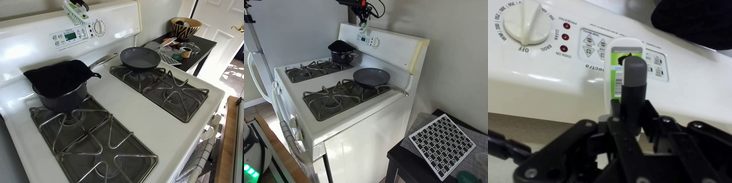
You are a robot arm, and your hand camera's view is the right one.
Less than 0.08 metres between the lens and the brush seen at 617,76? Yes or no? no
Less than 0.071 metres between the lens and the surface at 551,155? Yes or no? no
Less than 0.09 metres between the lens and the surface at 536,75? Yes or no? no
